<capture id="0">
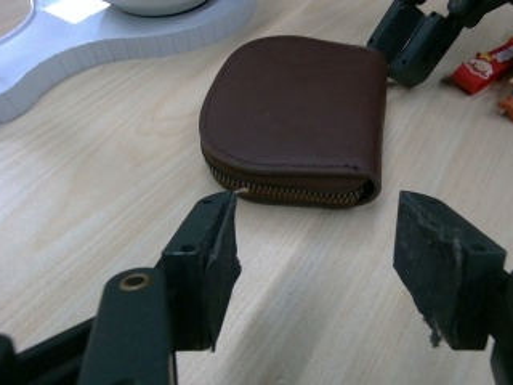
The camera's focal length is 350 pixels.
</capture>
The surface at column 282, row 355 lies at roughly 123 mm from the camera.
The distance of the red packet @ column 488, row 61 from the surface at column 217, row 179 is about 181 mm.
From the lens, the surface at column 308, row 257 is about 146 mm away.
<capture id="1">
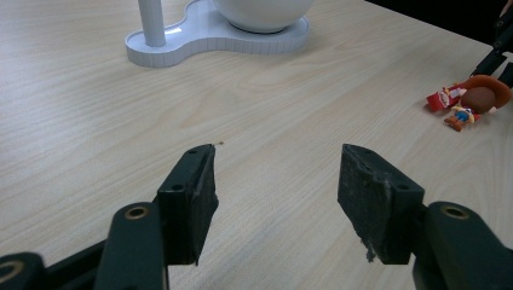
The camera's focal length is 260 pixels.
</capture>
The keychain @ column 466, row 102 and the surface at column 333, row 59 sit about 146 mm from each other.
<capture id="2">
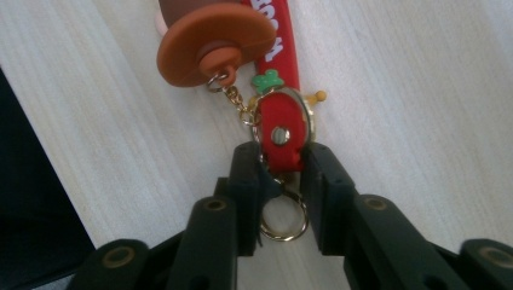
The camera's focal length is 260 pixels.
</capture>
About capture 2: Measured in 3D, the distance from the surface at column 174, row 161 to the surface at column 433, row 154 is 111 mm.
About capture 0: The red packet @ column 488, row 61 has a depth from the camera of 202 mm.
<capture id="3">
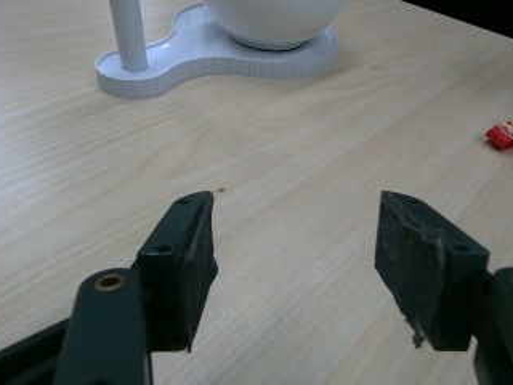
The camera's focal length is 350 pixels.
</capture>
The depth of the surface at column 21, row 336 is 137 mm.
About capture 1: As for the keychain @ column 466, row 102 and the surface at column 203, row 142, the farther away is the keychain @ column 466, row 102.
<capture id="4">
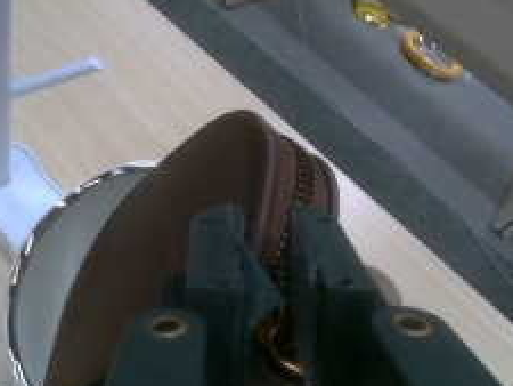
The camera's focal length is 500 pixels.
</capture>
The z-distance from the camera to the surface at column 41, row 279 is 190 mm.
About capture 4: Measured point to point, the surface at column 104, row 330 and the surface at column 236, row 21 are 1847 mm apart.
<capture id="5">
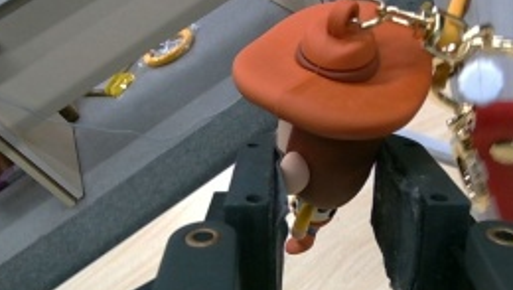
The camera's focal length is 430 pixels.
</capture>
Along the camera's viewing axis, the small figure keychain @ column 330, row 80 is 83 mm out.
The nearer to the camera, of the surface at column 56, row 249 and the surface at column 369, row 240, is the surface at column 369, row 240.
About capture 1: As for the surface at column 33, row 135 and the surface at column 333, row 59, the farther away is the surface at column 333, row 59.
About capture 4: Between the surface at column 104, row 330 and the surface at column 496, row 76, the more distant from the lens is the surface at column 496, row 76.
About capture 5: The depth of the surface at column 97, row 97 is 2362 mm.
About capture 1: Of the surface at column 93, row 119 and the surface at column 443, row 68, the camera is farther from the surface at column 443, row 68.
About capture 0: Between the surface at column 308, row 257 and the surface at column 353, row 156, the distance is 47 mm.
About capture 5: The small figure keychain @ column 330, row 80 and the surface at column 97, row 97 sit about 2447 mm from each other.
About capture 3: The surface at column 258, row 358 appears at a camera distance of 139 mm.
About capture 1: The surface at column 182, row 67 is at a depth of 266 mm.
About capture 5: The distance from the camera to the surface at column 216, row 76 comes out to 1985 mm.
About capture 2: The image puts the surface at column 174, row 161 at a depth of 115 mm.
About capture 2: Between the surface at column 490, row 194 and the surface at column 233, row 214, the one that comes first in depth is the surface at column 233, row 214.
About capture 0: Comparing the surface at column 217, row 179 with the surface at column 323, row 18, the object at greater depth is the surface at column 323, row 18.
